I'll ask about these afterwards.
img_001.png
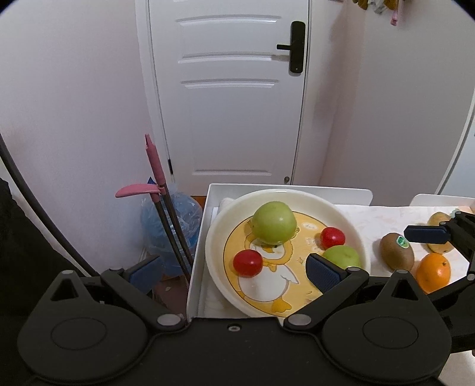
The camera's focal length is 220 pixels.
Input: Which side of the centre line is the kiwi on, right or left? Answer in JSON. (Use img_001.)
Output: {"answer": "right"}
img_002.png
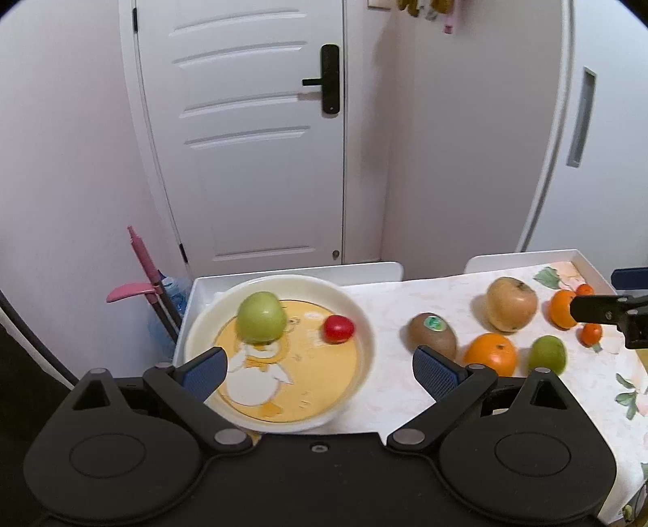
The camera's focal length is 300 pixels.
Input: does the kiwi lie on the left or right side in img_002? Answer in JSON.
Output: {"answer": "right"}
